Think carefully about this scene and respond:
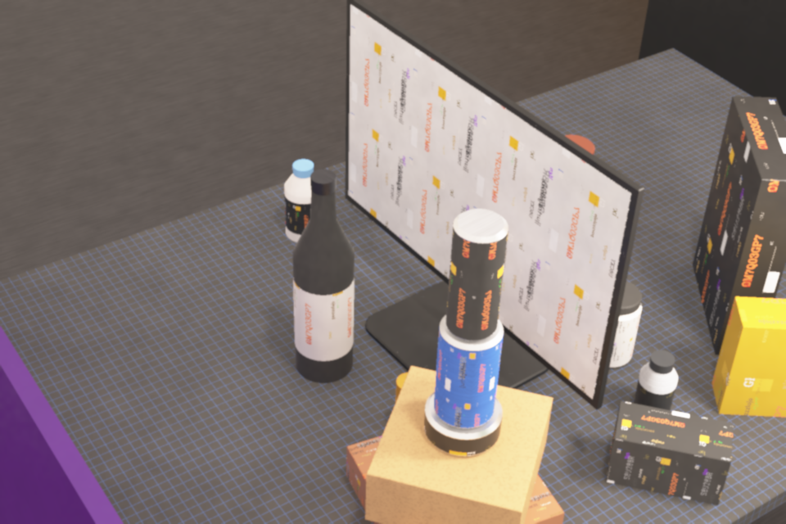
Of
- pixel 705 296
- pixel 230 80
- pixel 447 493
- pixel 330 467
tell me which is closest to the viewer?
pixel 447 493

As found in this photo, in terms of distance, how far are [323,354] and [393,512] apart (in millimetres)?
289

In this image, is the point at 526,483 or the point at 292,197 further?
the point at 292,197

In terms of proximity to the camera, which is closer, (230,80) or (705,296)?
(705,296)

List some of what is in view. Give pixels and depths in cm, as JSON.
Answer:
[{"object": "bottle", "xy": [323, 289], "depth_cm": 150.5}, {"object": "monitor", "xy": [503, 164], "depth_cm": 142.4}]

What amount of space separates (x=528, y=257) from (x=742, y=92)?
36.98 inches

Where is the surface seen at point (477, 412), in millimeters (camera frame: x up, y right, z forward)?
(-159, 90, 1308)

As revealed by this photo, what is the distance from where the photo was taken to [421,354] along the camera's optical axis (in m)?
1.638

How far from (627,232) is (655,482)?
0.350 metres

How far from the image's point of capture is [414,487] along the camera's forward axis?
131.0 centimetres

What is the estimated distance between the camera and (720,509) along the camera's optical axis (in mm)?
1461

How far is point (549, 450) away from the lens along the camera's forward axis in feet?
5.005

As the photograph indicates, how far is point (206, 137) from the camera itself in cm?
325.5

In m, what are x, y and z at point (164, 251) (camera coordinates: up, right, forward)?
(0.015, -0.333, 1.806)

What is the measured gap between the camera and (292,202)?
1.791 metres

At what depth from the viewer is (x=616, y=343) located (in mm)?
1610

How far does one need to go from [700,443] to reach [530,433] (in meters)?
0.217

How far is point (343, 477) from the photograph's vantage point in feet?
4.860
